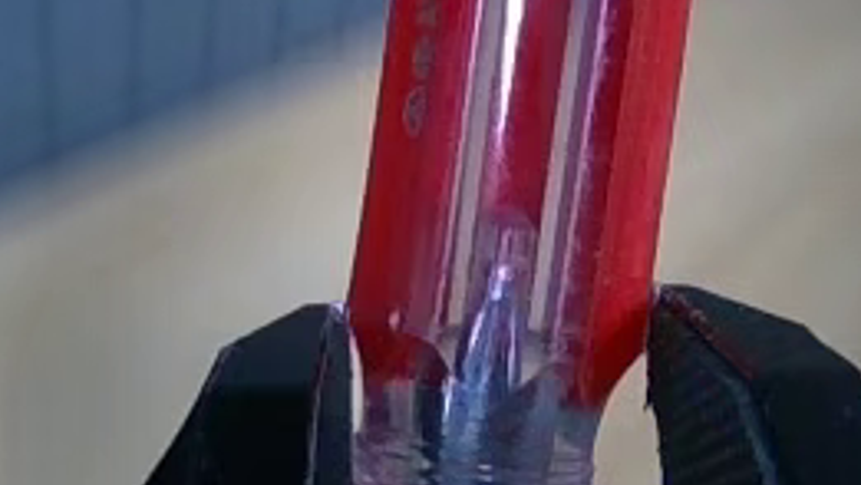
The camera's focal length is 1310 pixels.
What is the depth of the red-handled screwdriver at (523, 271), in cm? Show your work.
Real size ≈ 2.4 cm
Opposite edges: (357, 248), (651, 289)
Apparent size = √((651 − 357)² + (289 − 248)²) = 297 px
Depth = focal length × real size ÷ apparent size = 1310 × 2.4 ÷ 297 = 10.6 cm
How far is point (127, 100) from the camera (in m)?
0.36
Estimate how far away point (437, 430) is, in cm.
10.2
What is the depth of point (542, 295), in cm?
10.1
